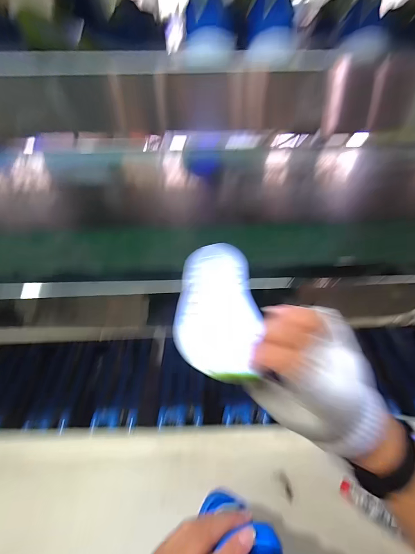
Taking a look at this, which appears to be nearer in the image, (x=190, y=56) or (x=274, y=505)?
(x=190, y=56)

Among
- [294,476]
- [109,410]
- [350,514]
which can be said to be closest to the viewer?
[350,514]

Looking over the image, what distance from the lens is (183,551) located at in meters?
0.270

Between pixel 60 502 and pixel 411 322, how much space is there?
669mm

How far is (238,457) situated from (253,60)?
0.594m

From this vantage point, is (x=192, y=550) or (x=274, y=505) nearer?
(x=192, y=550)

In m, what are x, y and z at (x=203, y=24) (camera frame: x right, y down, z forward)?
(-0.005, -0.296, 0.343)

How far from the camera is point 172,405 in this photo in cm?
63.2

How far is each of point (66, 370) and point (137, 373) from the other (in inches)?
6.55

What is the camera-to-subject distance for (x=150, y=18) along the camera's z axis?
0.576 m

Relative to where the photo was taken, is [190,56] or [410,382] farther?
[410,382]

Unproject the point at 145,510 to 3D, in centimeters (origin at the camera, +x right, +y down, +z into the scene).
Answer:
(-9.4, 35.6, 44.6)

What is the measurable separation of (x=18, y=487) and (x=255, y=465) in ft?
1.266

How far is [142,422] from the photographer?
61.6 centimetres

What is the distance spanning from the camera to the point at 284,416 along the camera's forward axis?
268mm

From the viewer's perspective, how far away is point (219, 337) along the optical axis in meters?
0.298

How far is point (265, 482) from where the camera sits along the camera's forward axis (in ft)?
1.533

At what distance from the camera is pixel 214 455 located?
49.4 cm

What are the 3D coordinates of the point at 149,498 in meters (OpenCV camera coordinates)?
(-0.090, 0.344, 0.454)

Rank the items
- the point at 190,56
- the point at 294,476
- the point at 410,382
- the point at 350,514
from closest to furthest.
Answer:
the point at 190,56
the point at 350,514
the point at 294,476
the point at 410,382

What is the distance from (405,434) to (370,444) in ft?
0.161

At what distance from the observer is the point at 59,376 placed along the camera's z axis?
673mm

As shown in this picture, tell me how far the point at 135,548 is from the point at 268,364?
0.400 metres
